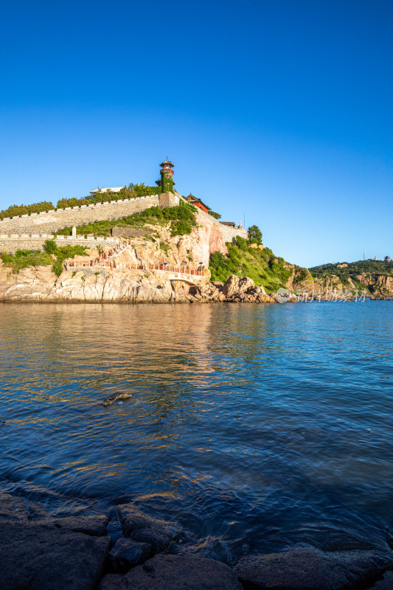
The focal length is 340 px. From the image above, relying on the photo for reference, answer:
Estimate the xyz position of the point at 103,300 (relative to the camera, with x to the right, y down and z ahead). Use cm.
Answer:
(-1449, 86, 5253)

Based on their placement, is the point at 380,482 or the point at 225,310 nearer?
the point at 380,482

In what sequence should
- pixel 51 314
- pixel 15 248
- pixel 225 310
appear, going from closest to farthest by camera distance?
pixel 51 314, pixel 225 310, pixel 15 248

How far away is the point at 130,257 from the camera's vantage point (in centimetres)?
5691

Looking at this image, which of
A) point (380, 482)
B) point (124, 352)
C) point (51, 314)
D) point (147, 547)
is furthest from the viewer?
point (51, 314)

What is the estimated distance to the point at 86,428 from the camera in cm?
781

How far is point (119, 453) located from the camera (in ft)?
21.6

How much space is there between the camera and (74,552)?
3.39 metres

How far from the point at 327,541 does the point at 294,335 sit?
21.2 metres

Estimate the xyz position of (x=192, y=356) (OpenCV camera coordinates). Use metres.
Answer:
(-0.21, 2.91, 15.93)

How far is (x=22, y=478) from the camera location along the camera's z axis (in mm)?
5734

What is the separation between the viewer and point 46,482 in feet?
18.4

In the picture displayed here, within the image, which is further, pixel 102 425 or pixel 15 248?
pixel 15 248

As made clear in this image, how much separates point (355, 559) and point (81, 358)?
42.6 ft

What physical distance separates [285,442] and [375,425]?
2.67m

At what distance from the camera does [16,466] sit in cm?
610

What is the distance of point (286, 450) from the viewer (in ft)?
22.6

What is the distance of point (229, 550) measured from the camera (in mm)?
4191

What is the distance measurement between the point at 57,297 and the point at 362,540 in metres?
51.3

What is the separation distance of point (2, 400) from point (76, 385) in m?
2.17

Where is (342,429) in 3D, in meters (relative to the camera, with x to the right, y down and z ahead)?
(3.48, 3.21, 8.03)

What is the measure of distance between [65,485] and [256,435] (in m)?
4.04
